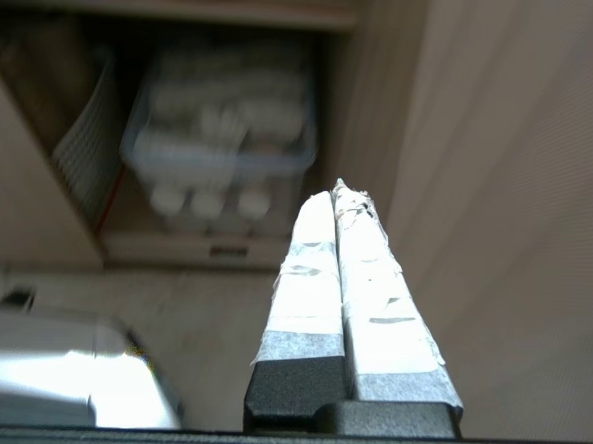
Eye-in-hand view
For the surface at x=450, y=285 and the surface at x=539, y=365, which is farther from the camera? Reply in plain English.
In this photo, of the surface at x=450, y=285 and the surface at x=539, y=365, the more distant one is the surface at x=450, y=285.

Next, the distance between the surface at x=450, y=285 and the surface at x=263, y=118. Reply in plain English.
Taking depth into account, the surface at x=450, y=285 and the surface at x=263, y=118 are 529 millimetres apart.

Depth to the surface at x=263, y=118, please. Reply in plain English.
The z-distance from the camera to the surface at x=263, y=118 is 708 millimetres.

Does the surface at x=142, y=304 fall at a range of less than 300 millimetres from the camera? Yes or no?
No

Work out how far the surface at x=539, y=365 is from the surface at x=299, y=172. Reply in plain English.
The real-world distance between the surface at x=539, y=365 and the surface at x=299, y=172 is approximately 474 millimetres.

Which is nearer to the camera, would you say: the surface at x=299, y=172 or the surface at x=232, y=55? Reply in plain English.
Out of the surface at x=299, y=172 and the surface at x=232, y=55, closest to the camera is the surface at x=299, y=172.

